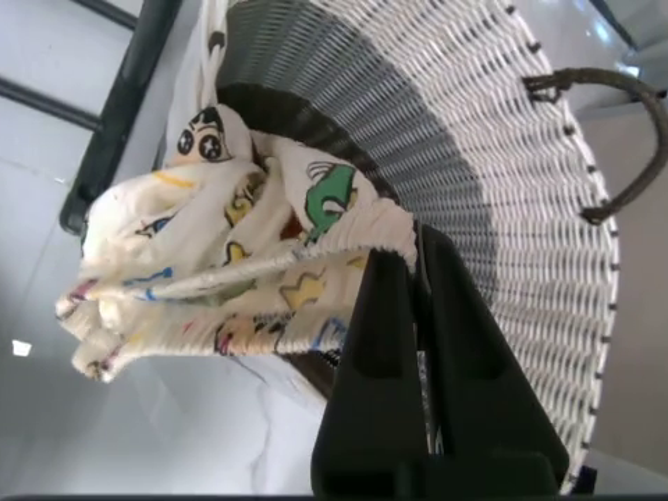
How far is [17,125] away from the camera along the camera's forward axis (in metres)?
0.550

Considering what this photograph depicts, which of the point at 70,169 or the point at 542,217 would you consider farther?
the point at 70,169

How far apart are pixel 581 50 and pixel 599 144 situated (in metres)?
0.269

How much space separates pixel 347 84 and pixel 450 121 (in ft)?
0.400

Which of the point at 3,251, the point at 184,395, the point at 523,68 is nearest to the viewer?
the point at 523,68

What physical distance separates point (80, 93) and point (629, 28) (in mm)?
1349

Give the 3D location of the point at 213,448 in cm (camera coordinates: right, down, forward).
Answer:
(-17.5, 29.0, 67.1)

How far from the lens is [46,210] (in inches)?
22.29

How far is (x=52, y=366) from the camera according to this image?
1.885 ft

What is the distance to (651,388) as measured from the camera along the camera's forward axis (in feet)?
2.686

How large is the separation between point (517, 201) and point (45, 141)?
0.552 m

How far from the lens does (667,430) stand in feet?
2.565

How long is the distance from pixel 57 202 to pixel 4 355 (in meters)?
0.188

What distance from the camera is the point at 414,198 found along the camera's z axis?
1.943 ft

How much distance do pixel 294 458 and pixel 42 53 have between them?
2.166ft

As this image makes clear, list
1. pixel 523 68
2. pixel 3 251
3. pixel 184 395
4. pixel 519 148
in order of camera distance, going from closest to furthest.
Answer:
pixel 523 68 → pixel 519 148 → pixel 3 251 → pixel 184 395

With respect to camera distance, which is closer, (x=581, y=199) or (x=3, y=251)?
(x=581, y=199)

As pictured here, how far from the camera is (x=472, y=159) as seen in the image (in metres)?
0.480

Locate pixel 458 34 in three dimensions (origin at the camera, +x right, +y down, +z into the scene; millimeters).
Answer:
(104, -180, 368)

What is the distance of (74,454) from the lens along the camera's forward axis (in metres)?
0.587

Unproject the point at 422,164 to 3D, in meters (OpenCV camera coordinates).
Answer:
(0.106, -0.102, 0.536)

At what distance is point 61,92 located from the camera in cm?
57.1
